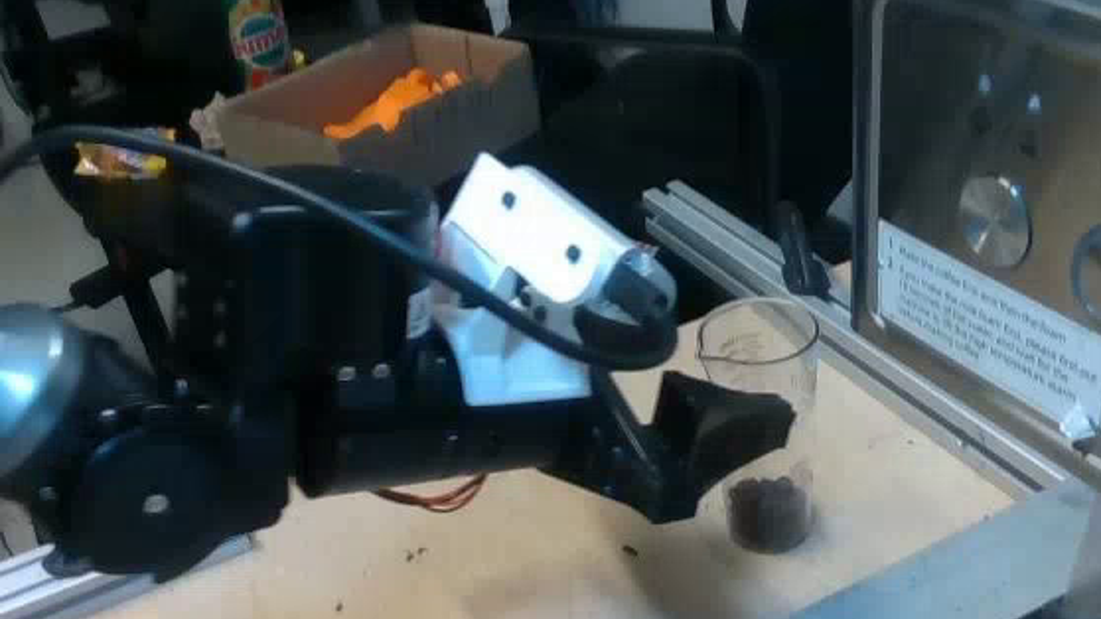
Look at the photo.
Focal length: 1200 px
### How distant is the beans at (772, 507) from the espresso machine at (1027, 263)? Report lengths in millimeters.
roughly 321 millimeters

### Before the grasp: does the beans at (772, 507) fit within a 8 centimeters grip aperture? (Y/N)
Y

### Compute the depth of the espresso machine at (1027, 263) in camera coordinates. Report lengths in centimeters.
roughly 23.4 centimeters

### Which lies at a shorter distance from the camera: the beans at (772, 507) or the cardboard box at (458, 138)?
the beans

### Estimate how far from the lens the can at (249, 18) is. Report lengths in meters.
roughly 1.107 meters

